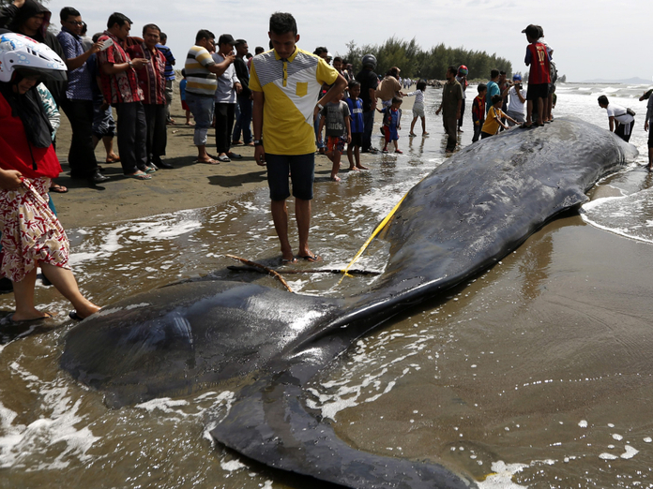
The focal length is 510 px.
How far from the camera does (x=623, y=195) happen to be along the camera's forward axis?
6682 mm

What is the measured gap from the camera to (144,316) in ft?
8.37

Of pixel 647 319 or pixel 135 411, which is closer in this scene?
pixel 135 411

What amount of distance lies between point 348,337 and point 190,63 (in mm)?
7068

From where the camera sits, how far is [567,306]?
3.41 m

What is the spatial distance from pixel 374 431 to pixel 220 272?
2.41 metres

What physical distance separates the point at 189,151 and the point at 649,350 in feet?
29.4

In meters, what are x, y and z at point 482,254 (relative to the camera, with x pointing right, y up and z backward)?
(1.15, -0.07, -3.76)

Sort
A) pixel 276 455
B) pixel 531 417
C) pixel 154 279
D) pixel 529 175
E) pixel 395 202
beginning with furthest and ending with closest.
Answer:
pixel 395 202
pixel 529 175
pixel 154 279
pixel 531 417
pixel 276 455

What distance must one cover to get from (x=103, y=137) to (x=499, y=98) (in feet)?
24.6

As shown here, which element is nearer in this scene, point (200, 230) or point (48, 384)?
point (48, 384)

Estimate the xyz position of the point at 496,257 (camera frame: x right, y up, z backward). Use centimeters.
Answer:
(131, -10, -392)

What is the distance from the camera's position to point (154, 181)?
7542mm

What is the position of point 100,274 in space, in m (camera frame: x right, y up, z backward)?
(-1.89, -0.25, -4.35)

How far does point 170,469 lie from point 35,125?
8.16ft

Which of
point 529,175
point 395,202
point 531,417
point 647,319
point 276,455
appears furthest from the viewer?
point 395,202

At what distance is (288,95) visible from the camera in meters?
4.39

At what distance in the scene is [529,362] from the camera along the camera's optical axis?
275cm

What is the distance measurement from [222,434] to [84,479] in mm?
537

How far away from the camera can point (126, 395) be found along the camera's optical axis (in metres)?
2.40

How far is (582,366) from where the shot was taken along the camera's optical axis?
268cm

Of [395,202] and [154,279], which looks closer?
[154,279]

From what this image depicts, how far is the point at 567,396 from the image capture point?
2.44m
